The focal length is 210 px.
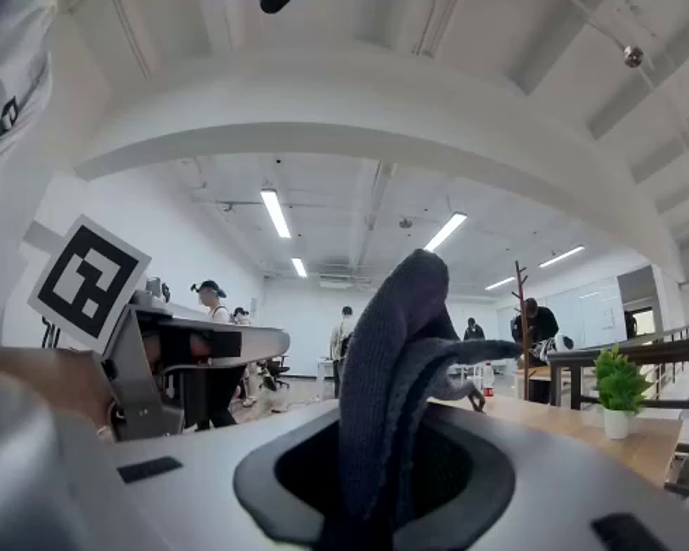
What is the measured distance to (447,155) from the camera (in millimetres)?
1099

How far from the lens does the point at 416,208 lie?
3.829 metres

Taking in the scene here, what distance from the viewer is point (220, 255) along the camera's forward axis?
13.774 ft

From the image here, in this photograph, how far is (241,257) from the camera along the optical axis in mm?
5031

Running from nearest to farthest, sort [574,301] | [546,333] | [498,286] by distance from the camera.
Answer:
1. [546,333]
2. [574,301]
3. [498,286]

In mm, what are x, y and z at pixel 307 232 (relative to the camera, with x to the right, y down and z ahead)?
(-806, -923, 4599)

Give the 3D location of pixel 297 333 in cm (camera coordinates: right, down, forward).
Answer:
(-129.2, 155.2, 560.9)

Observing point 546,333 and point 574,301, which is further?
point 574,301

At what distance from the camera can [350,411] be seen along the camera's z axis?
0.235 ft

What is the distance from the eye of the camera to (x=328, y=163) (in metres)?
2.906

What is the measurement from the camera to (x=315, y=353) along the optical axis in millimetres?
5425

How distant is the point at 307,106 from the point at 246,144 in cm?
41.3

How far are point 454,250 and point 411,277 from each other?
18.691ft

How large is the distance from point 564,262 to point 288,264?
24.114 ft

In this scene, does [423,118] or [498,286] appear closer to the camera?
[423,118]

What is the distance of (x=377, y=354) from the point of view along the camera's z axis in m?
0.075

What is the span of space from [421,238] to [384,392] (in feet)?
16.515

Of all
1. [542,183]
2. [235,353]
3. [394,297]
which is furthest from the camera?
[542,183]

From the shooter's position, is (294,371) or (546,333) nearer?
(546,333)

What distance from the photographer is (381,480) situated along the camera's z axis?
0.204 ft

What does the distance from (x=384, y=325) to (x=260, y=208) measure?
4.239 metres

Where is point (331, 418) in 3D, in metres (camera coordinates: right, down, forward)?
(-0.007, 0.057, 0.076)

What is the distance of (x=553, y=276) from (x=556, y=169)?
4.731m
